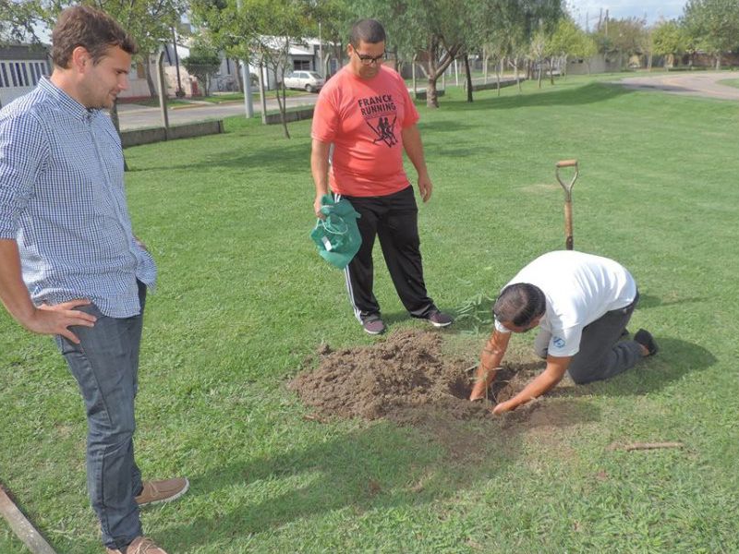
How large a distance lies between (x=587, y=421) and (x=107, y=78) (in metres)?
2.85

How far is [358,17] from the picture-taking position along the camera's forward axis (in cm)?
2500

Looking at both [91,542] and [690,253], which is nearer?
[91,542]

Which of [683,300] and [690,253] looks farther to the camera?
[690,253]

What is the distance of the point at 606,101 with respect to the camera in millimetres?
25631

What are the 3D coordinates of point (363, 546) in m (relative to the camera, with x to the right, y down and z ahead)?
(-0.03, 1.15, 2.57)

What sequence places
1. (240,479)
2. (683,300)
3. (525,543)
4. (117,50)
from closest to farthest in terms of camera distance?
(117,50) → (525,543) → (240,479) → (683,300)

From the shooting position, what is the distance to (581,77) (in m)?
57.7

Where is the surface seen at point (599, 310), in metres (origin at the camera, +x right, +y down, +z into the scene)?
(1.30, 0.19, 3.37)

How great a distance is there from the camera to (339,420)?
343 cm

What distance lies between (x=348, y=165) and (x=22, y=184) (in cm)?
249

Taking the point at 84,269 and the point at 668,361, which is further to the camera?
the point at 668,361

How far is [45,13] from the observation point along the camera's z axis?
10.6 m

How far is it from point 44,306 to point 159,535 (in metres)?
1.23

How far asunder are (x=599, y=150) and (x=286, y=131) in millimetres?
8535

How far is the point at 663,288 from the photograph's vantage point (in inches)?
202

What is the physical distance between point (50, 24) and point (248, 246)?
725cm

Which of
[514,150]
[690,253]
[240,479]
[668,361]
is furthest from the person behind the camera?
[514,150]

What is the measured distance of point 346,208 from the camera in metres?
4.12

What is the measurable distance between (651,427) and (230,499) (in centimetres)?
224

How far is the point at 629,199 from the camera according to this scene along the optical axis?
8.33 metres

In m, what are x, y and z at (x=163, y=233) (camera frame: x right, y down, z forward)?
(-2.49, -0.53, 7.33)

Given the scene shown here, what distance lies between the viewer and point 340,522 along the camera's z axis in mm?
2699
